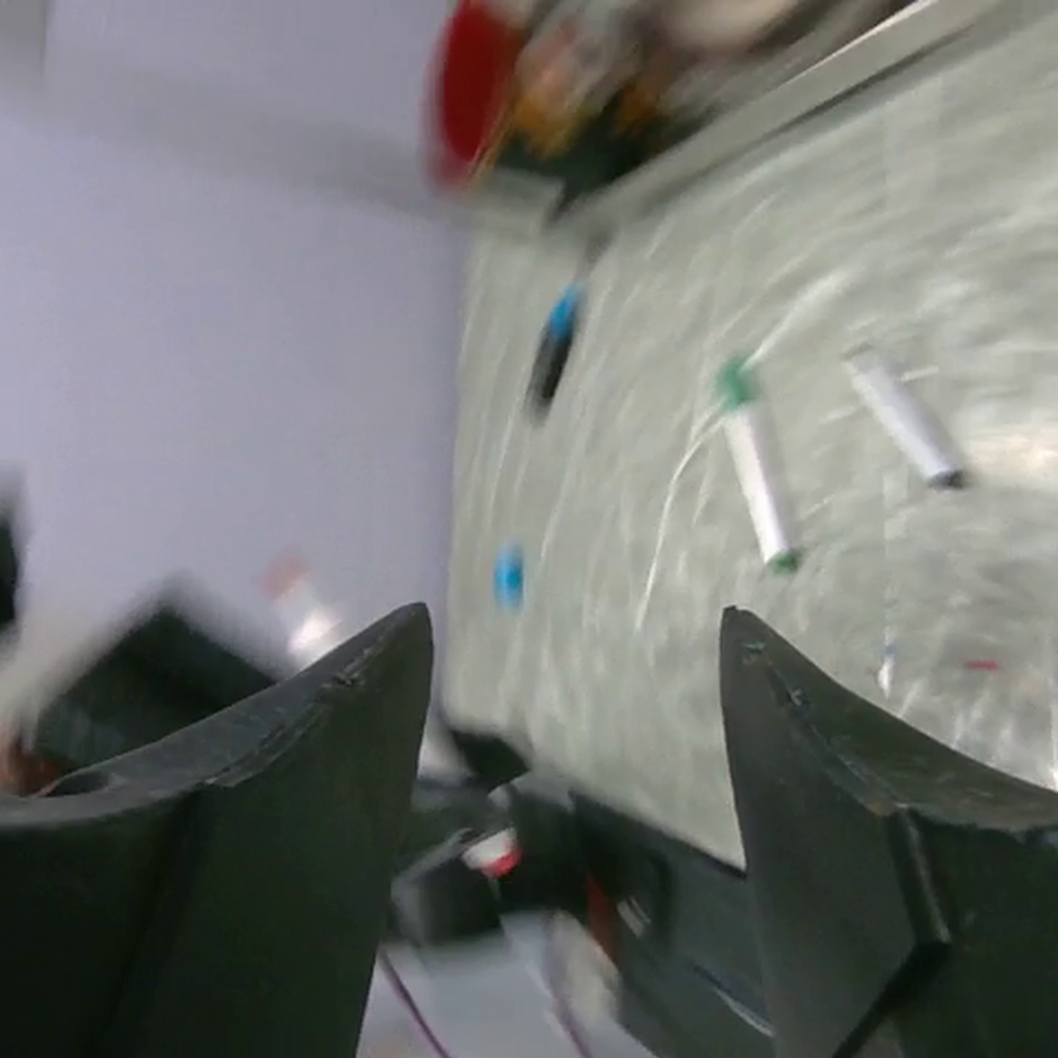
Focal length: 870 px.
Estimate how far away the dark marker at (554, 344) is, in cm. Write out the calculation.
True size: about 9.6 cm
Edges: (534, 406), (575, 284)
Size in pixels = sqrt((575 - 534)^2 + (406 - 284)^2) = 129 px
Distance = focal length * true size / size in pixels = 870 * 9.6 / 129 = 64.7 cm
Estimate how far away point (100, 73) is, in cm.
69.2
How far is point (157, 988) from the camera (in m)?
0.064
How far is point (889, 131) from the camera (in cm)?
40.7
